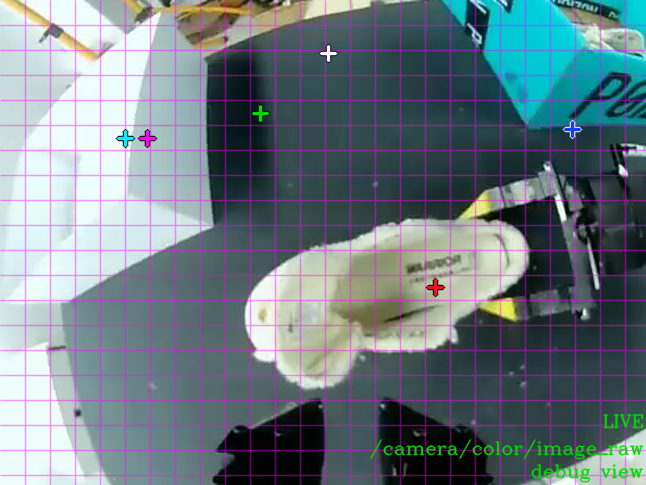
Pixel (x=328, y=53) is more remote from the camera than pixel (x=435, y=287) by 4 in.
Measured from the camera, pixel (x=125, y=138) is 9 in away.
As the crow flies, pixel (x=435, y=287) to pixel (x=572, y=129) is 11 in.
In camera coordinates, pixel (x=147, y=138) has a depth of 10 in.
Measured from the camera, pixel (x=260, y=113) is 15 in away.
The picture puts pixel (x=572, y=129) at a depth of 11 in.
